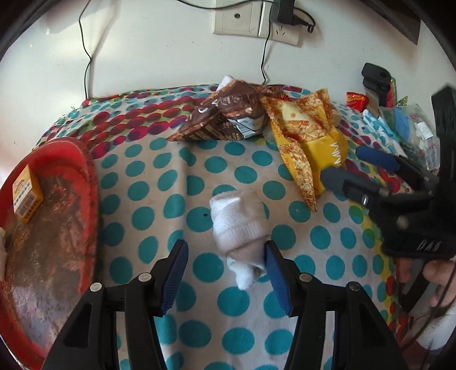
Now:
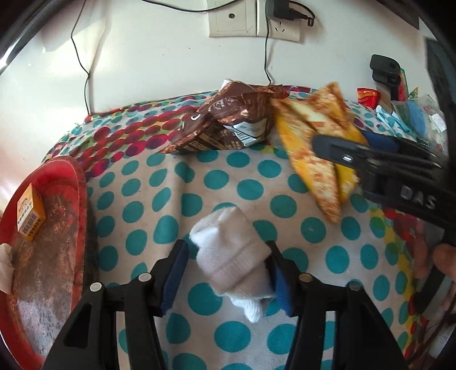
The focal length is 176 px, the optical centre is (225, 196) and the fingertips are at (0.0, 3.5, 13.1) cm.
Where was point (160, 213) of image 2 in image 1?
[166, 191]
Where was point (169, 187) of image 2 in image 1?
[175, 169]
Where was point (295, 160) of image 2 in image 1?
[283, 153]
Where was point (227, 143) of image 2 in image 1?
[227, 134]
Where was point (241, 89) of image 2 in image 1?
[245, 88]
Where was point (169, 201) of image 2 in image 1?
[176, 181]
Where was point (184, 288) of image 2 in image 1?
[190, 258]
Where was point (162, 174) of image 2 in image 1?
[167, 157]
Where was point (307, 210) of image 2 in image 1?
[294, 194]
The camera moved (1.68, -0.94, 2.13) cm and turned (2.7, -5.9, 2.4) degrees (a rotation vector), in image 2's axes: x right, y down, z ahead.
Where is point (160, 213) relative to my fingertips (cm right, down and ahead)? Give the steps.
Same point in image 1: (166, 191)
Lens distortion: small
Without the rotation = (166, 191) rotated by (-2.7, 5.9, -2.4) degrees = (186, 201)
Parallax in x = 186 - 160 = 26 px
Pixels from centre = 186 - 225 = -39 px
Depth = (focal length · move right - pixels from centre · move ahead) / parallax = (176 · 1.68 - (-39) · 2.13) / 26 = (295.68 - (-83.07)) / 26 = 378.75 / 26 = 14.6 cm
Right of the camera ≈ -5.7 cm
Down from the camera ≈ 1.5 cm
Offset = (right, down, depth) - fingertips = (-5.7, 1.5, 14.6) - (0.0, 3.5, 13.1) = (-5.7, -2.0, 1.5) cm
Between the fingers? no
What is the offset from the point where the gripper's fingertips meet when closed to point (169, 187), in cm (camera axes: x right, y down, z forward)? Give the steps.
Same point in image 1: (175, 169)
Lens distortion: small
Without the rotation = (175, 169) rotated by (-2.7, 5.9, -2.4) degrees = (193, 180)
Parallax in x = 193 - 169 = 24 px
Pixels from centre = 193 - 225 = -32 px
Depth = (focal length · move right - pixels from centre · move ahead) / parallax = (176 · 1.68 - (-32) · 2.13) / 24 = (295.68 - (-68.16)) / 24 = 363.84 / 24 = 15.2 cm
Right of the camera ≈ -5.0 cm
Down from the camera ≈ -0.8 cm
Offset = (right, down, depth) - fingertips = (-5.0, -0.8, 15.2) - (0.0, 3.5, 13.1) = (-5.0, -4.3, 2.1) cm
Between the fingers? no
